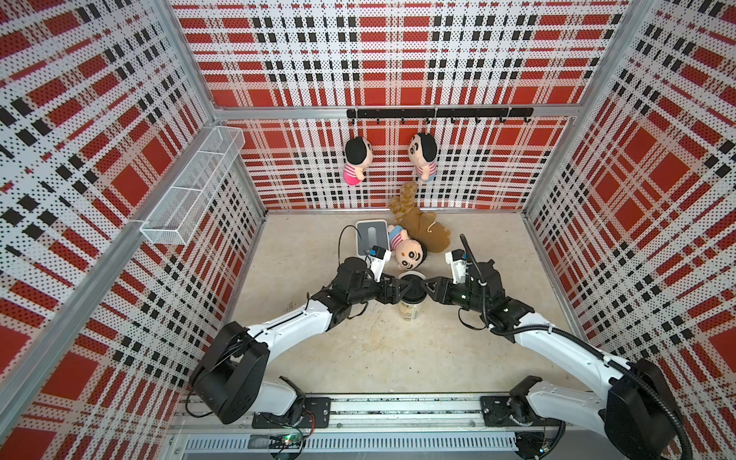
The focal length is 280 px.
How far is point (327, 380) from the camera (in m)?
0.810
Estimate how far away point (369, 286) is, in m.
0.718
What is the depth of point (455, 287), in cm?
71.8
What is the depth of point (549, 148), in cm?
104.7
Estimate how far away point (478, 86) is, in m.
0.876
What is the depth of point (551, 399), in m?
0.580
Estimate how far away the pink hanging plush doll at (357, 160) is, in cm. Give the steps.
Physical span ≈ 16.8 cm
Edges: (357, 136), (357, 185)
Span in pixels = 185 - 136 = 49 px
Distance = focal length * physical span / span in pixels = 280 * 16.8 / 49 = 96.0 cm
